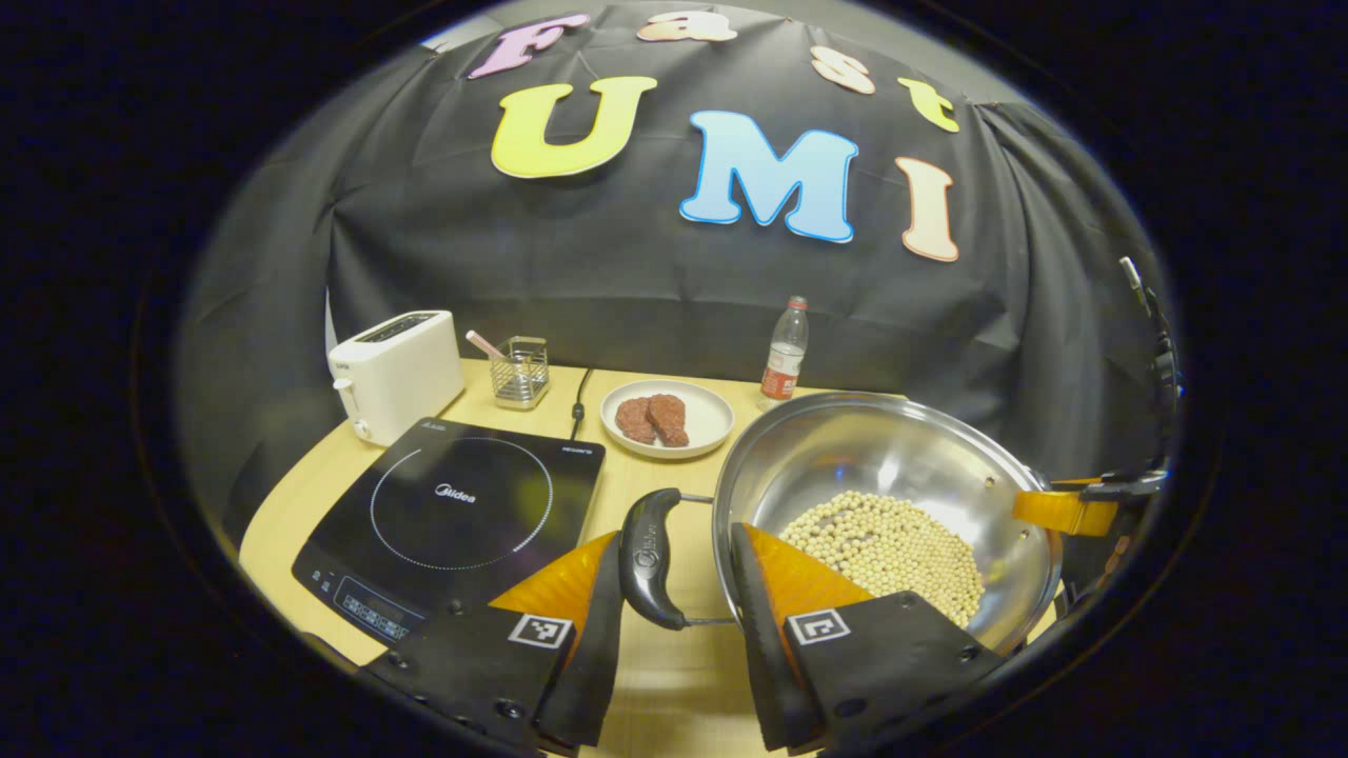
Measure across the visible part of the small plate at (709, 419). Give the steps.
Physical size: about 21.7 cm
Edges: (602, 415), (733, 423)
Apparent size = sqrt((733 - 602)^2 + (423 - 415)^2) = 131 px
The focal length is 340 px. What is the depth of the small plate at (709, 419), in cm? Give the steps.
Distance from the camera = focal length * physical size / apparent size = 340 * 21.7 / 131 = 56.3 cm
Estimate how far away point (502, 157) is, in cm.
48.4
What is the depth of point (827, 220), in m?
0.587
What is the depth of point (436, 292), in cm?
60.9
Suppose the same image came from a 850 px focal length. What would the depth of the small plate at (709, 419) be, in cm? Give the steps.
Distance from the camera = focal length * physical size / apparent size = 850 * 21.7 / 131 = 140.8 cm
